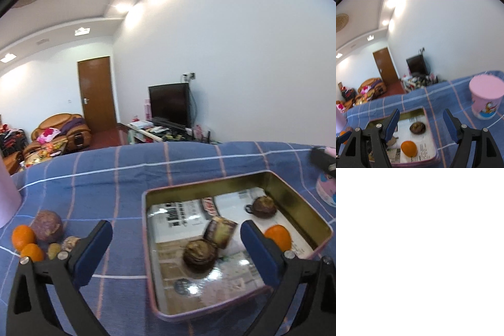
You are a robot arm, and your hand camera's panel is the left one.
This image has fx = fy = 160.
Question: Give me the direct distance from the dark wrinkled fruit at (200, 255) to the tin tray at (307, 207).
Answer: 15.1 centimeters

Question: How much distance separates the camera from the blue checked cloth at (118, 188)?
Answer: 25.3 centimeters

Question: How far does the camera sit from the tin tray at (307, 207)?
Answer: 13.8 centimeters

Question: Can you tell how far the dark wrinkled fruit at (200, 255) is from the camera?
Answer: 13.6 centimeters

Question: Pixel (89, 92) or pixel (140, 208), which one's closer?
Answer: pixel (140, 208)

Question: Give the depth of pixel (253, 244) relative to the camera.
Answer: 7.9 centimeters

